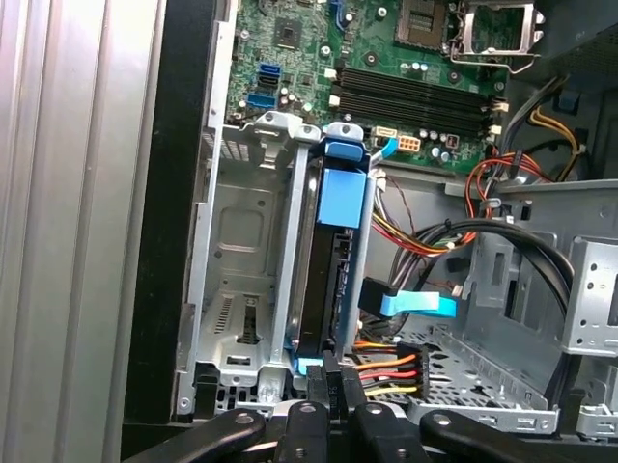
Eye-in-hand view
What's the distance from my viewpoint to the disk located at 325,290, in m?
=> ~0.192 metres
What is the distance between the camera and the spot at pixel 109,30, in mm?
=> ~312 millimetres
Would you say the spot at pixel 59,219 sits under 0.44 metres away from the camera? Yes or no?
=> yes
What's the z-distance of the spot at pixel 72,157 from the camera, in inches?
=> ~12.4 inches
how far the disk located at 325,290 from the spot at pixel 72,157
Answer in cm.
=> ~25.7 centimetres
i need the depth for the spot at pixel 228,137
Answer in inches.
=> ~8.0 inches
